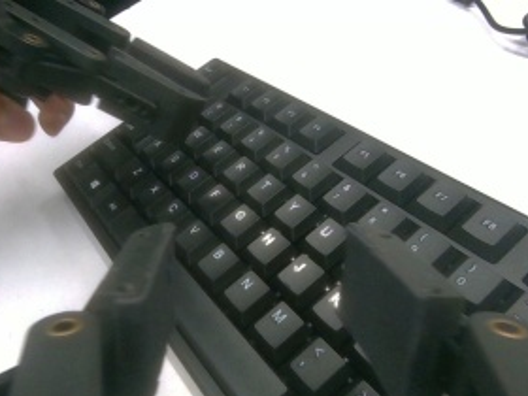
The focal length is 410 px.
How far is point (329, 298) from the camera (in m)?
0.14
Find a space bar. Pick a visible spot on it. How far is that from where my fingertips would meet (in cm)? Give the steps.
Where the fingertips would meet: at (254, 250), depth: about 11.2 cm
Space bar: at (253, 389), depth: about 13.5 cm
Forward = object depth - fingertip depth = 13.5 - 11.2 = 2.3 cm
Right of the fingertips: about 0.2 cm
Down from the fingertips: about 4.7 cm
Distance = sqrt(forward^2 + right^2 + down^2) = sqrt(2.3^2 + 0.2^2 + 4.7^2) = 5.2 cm
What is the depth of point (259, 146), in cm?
20.1
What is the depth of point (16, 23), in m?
0.14
